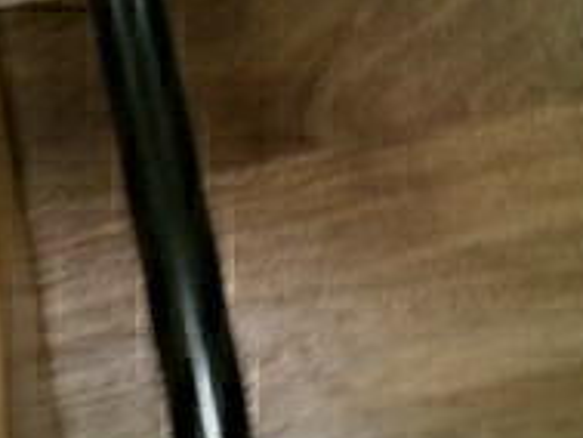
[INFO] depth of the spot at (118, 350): 12.4 in
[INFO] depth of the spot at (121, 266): 12.6 in
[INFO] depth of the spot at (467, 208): 13.1 in
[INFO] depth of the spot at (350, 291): 12.9 in
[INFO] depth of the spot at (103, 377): 12.4 in
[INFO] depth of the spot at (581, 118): 13.5 in
